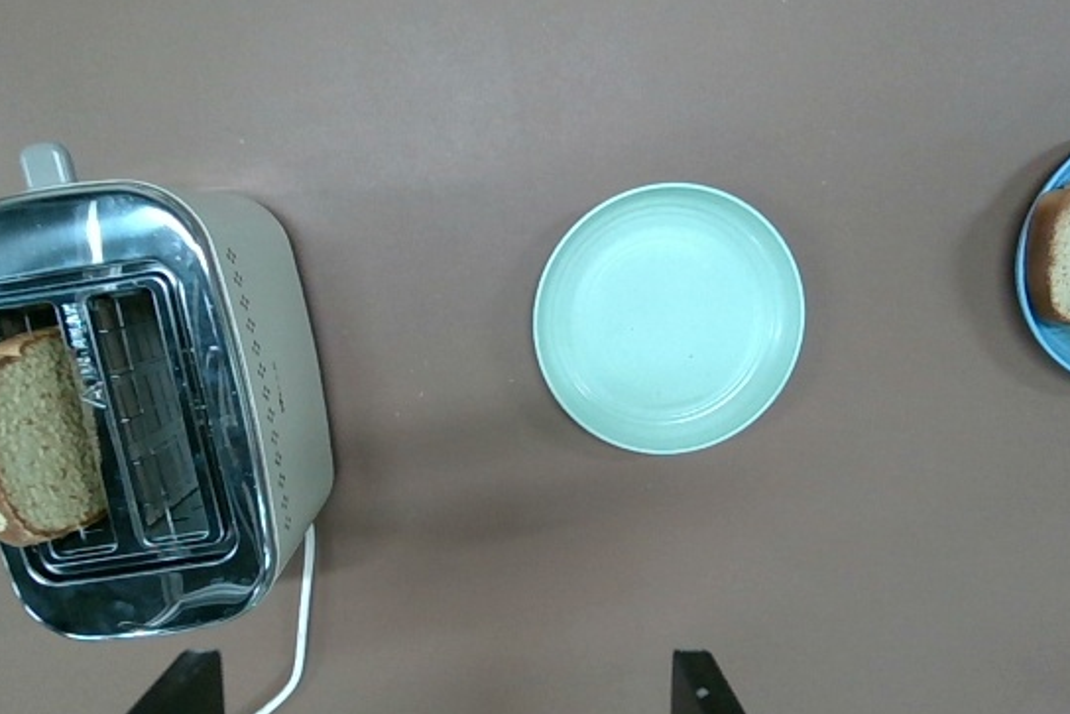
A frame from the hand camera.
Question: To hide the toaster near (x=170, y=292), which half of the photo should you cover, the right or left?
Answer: left

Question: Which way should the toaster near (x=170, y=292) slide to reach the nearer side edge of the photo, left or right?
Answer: left

